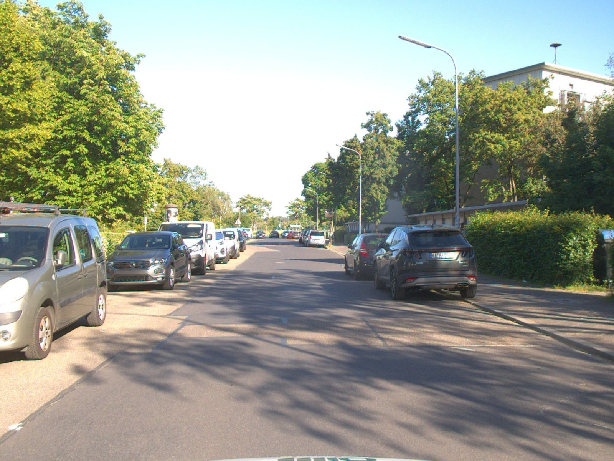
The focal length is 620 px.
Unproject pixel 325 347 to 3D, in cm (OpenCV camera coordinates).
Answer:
(26, 151, 841)

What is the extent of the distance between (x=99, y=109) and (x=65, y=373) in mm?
21347

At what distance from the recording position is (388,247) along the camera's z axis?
53.2ft

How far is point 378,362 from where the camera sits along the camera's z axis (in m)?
7.50

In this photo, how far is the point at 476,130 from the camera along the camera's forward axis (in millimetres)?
50440

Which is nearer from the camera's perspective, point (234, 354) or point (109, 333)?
point (234, 354)

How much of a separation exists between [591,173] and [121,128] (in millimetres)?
19043

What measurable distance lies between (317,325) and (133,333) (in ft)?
9.96

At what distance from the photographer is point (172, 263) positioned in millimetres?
16457

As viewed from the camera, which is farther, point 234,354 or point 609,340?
point 609,340

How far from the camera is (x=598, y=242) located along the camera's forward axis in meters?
16.0

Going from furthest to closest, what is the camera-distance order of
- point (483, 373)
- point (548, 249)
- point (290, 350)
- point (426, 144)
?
point (426, 144) → point (548, 249) → point (290, 350) → point (483, 373)

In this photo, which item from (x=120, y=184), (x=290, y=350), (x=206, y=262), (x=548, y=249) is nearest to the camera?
(x=290, y=350)

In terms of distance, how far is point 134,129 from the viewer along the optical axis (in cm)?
2764

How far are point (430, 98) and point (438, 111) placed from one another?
179 centimetres

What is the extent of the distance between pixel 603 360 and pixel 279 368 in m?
4.11

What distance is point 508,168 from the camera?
166 feet

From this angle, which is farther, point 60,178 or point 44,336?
point 60,178

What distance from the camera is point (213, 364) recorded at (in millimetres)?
7391

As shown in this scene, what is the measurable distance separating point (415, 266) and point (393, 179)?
4709 centimetres

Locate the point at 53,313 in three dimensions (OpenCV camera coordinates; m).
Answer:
(-3.28, 1.02, 7.96)

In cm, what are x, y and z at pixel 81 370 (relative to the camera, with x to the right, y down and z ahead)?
(-260, 154, 712)

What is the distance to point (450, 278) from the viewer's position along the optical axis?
44.5 feet
